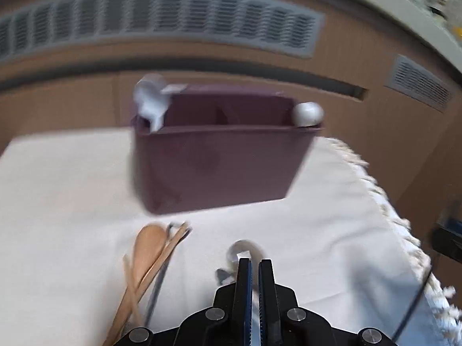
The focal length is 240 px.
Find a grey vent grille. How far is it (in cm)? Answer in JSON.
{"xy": [410, 79], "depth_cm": 41.0}
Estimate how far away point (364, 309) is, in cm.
22.0
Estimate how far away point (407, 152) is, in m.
0.60
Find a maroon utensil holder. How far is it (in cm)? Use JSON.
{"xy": [227, 145], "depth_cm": 20.9}
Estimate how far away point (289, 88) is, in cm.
37.4
